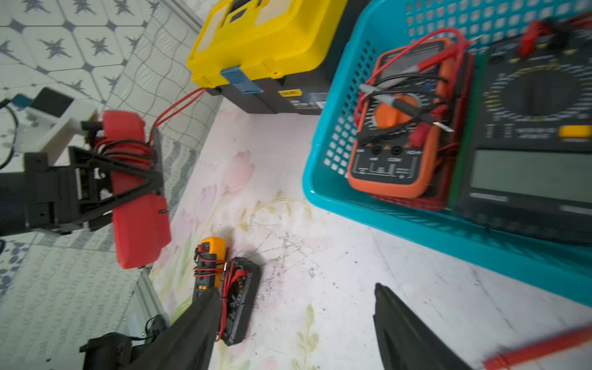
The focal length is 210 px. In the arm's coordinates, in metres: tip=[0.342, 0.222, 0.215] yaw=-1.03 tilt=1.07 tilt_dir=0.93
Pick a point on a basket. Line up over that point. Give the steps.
Basket: pixel (327, 190)
Spot straight below the gripper: (393, 300)
Offset right in the picture ≈ -0.032 m
Offset up in the picture ≈ 0.103 m
Picture right, in the arm's axes = (cos(yaw), sin(yaw)) = (cos(-1.03), sin(-1.03)) = (0.515, -0.857)
Picture up, in the arm's axes = (-sin(yaw), cos(yaw)) = (0.857, 0.515)
Move = offset right × picture right + offset up × picture up = -0.032 × (0.515, -0.857) + 0.103 × (0.857, 0.515) = (0.072, 0.080) m
New position = tip + move = (0.342, 0.222) + (0.072, 0.080) = (0.414, 0.302) m
Length of the move = √(0.072² + 0.080²) = 0.108 m
Lined up to begin with (within 0.02 m)? 0.108 ≥ 0.02, so no
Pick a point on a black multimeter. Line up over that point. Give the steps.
Black multimeter: pixel (525, 193)
Spot straight below the gripper: (393, 300)
Offset right in the picture ≈ 0.118 m
Offset up in the picture ≈ 0.063 m
Picture right, in the arm's axes = (cos(yaw), sin(yaw)) = (cos(-1.03), sin(-1.03)) = (0.515, -0.857)
Picture up, in the arm's axes = (-sin(yaw), cos(yaw)) = (0.857, 0.515)
Move = offset right × picture right + offset up × picture up = 0.118 × (0.515, -0.857) + 0.063 × (0.857, 0.515) = (0.115, -0.069) m
New position = tip + move = (0.342, 0.222) + (0.115, -0.069) = (0.457, 0.153) m
Length of the move = √(0.115² + (-0.069)²) = 0.134 m
Lined up to begin with (within 0.02 m)? 0.134 ≥ 0.02, so no
